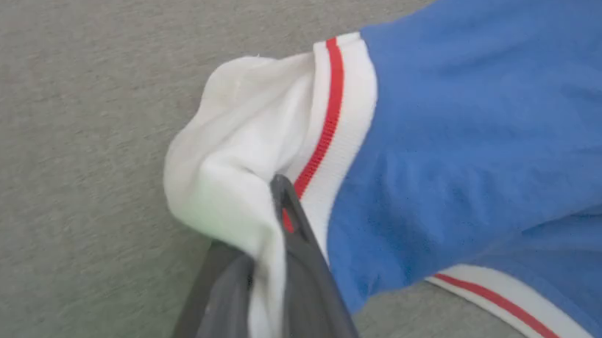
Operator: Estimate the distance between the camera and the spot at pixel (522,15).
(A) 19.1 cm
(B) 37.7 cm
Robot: (A)
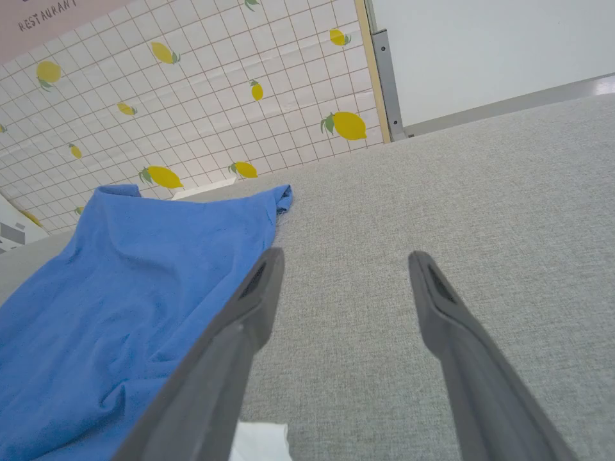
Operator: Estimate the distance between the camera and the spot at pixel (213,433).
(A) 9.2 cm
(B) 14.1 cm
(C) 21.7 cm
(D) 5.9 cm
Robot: (D)
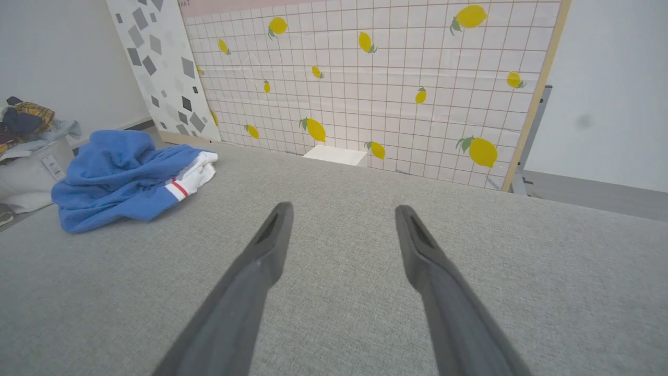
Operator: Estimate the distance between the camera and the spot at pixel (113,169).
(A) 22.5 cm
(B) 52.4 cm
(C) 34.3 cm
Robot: (C)
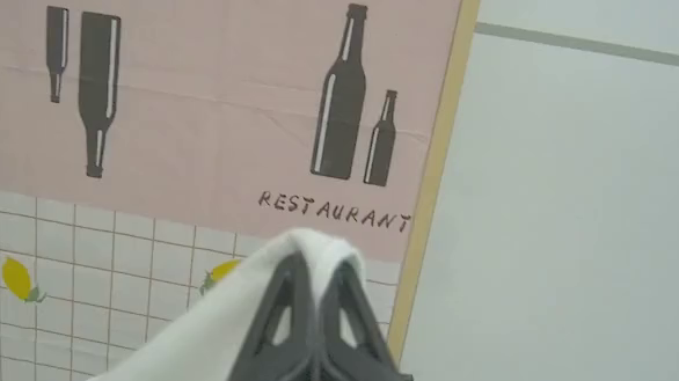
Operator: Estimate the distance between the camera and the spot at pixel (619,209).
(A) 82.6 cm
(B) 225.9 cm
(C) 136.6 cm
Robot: (A)
